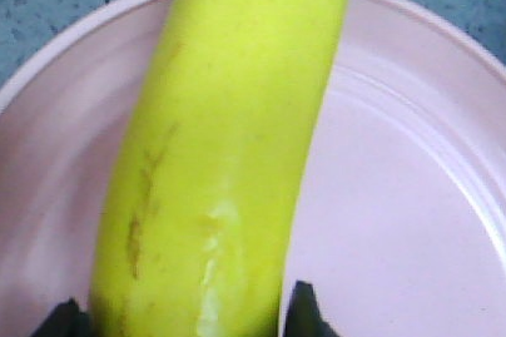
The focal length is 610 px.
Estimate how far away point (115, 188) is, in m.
0.119
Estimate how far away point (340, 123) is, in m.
0.188
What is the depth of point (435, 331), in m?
0.184
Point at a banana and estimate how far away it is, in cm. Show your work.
Pixel: (193, 233)
Edges: (99, 229), (285, 251)
Apparent size = √((285 - 99)² + (251 - 229)²) = 187 px
Real size ≈ 3.6 cm
Depth = focal length × real size / apparent size = 610 × 3.6 / 187 = 11.7 cm
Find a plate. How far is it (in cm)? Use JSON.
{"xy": [444, 244], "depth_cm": 19.1}
